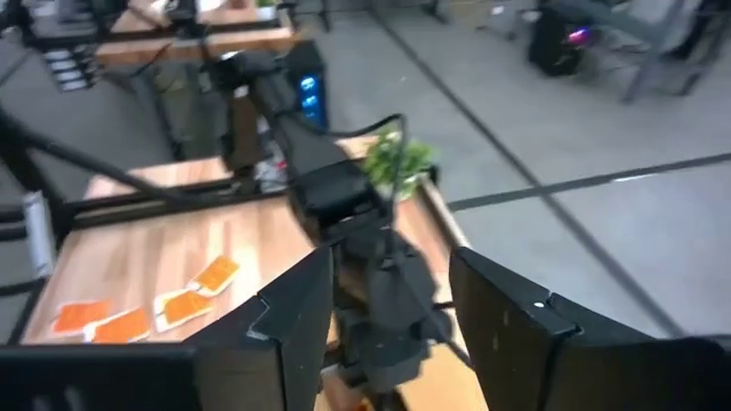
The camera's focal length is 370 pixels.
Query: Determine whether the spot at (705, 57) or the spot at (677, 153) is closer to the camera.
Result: the spot at (677, 153)
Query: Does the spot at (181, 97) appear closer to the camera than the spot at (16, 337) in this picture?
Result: no
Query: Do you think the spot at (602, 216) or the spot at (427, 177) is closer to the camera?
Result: the spot at (427, 177)
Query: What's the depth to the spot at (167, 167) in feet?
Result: approx. 3 ft
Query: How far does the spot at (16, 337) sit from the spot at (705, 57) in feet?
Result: approx. 15 ft
